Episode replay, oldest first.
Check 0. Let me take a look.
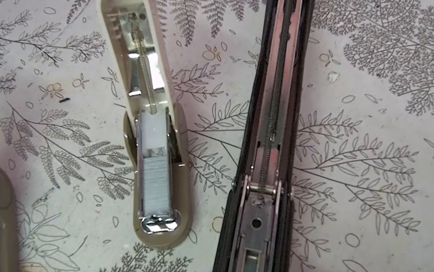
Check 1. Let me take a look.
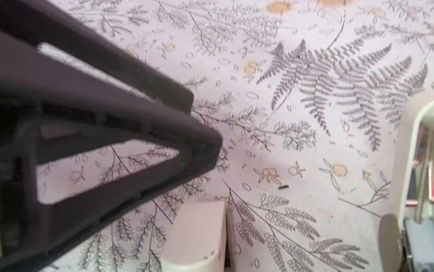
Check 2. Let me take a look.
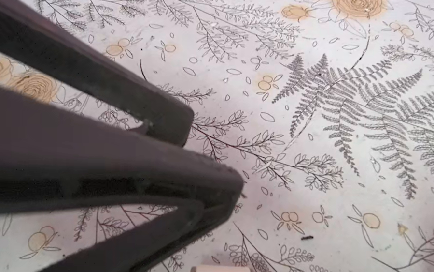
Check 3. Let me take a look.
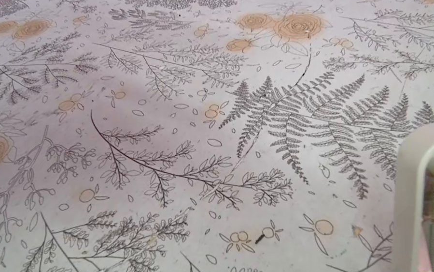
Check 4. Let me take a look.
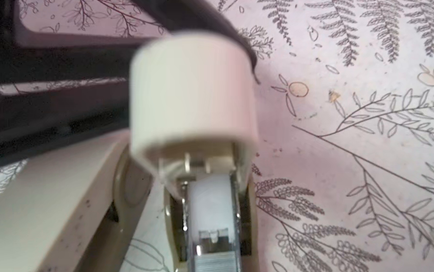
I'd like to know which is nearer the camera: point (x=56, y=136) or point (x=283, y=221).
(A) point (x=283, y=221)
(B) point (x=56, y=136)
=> B
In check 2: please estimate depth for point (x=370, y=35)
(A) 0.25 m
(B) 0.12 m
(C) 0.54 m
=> A
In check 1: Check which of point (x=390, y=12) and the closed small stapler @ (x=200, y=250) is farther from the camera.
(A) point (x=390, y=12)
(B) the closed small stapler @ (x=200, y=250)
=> A
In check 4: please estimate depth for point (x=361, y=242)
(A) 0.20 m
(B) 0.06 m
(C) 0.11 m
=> C
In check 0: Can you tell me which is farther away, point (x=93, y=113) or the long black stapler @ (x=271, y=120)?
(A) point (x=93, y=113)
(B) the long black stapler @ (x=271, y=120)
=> A
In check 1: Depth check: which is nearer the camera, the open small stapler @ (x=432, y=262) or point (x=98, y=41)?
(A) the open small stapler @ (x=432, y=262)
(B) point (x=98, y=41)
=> B
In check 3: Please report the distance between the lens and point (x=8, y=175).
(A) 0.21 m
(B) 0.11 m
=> A
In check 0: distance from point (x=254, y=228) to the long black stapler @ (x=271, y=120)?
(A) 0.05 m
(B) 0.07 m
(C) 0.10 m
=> A
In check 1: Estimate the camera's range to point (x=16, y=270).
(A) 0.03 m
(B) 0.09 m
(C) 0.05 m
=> B
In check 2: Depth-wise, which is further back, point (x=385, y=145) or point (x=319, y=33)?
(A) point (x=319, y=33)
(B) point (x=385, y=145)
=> A
